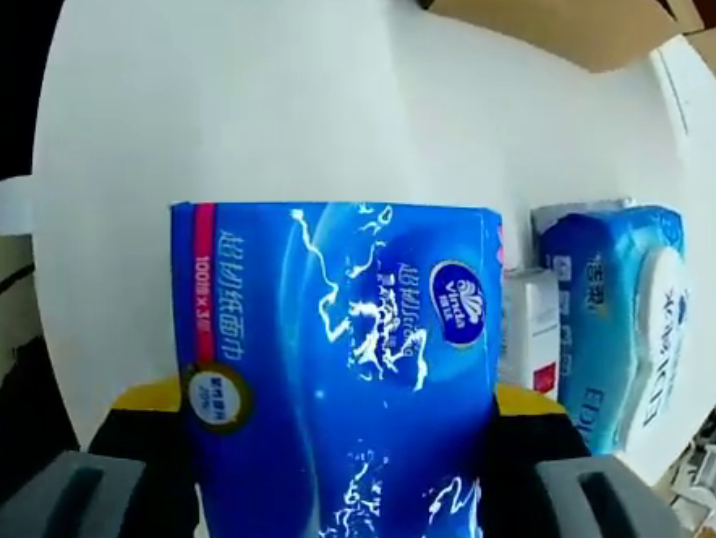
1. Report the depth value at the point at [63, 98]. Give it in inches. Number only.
4.4
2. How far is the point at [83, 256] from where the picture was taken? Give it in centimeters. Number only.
12.3
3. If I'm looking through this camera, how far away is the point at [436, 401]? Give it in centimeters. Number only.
7.9
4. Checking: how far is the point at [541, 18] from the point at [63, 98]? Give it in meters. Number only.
0.276
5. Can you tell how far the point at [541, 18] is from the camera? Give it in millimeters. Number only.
139
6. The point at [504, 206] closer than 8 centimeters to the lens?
No
